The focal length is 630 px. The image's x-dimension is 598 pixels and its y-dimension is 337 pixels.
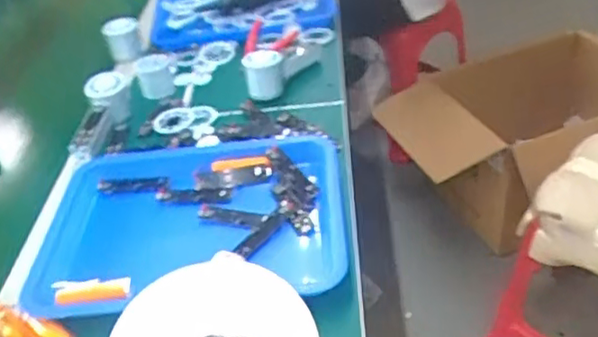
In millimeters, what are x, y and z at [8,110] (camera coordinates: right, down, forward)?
(-747, -149, 1631)

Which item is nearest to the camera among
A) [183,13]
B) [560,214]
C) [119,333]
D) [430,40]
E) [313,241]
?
[119,333]

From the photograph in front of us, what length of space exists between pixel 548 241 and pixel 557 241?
0.02 meters

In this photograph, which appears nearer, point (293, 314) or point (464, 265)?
point (293, 314)

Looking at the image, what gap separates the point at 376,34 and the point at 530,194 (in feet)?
1.97

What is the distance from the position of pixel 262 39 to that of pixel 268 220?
0.51 meters

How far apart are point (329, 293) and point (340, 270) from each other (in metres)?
0.03

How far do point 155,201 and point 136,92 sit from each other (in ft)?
0.92

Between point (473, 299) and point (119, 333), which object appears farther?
point (473, 299)

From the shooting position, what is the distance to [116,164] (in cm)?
81.8

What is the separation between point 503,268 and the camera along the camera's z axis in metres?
1.62

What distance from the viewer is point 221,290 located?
573 mm

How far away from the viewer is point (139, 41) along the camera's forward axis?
1083 mm

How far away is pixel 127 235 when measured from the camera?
730 millimetres

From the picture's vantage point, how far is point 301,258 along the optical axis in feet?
2.18

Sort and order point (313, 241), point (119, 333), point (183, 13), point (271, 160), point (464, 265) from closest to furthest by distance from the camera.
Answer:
point (119, 333), point (313, 241), point (271, 160), point (183, 13), point (464, 265)

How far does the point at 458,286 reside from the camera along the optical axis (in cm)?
162.4

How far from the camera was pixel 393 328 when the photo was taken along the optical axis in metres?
1.62

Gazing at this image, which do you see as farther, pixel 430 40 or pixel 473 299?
pixel 430 40

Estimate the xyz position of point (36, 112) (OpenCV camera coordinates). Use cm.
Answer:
(-67.6, -14.5, 163.3)

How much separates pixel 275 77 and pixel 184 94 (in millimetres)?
145

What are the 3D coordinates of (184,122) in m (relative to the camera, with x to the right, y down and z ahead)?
(-0.162, -0.064, 0.892)

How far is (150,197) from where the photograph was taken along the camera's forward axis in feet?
2.57
